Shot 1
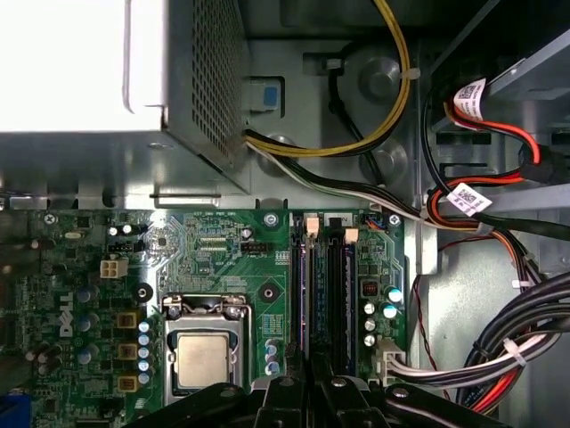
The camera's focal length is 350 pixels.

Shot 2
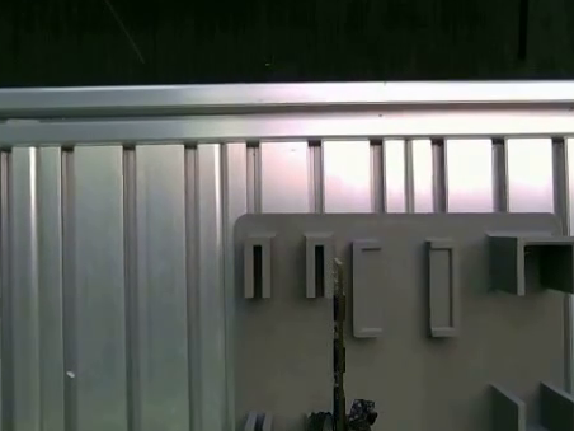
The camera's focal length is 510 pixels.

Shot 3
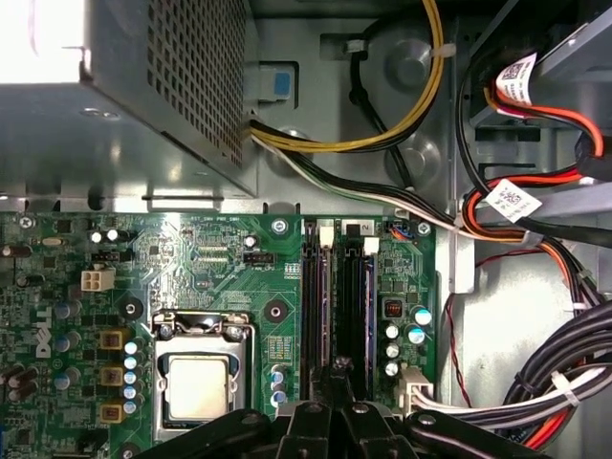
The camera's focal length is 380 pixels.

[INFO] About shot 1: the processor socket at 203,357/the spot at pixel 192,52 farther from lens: the processor socket at 203,357
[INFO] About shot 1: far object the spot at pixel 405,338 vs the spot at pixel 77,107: the spot at pixel 405,338
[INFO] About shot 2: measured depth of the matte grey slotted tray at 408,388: 31.0 centimetres
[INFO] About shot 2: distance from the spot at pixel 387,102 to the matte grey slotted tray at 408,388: 18.1 centimetres
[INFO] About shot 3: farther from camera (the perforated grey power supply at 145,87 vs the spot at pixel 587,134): the spot at pixel 587,134
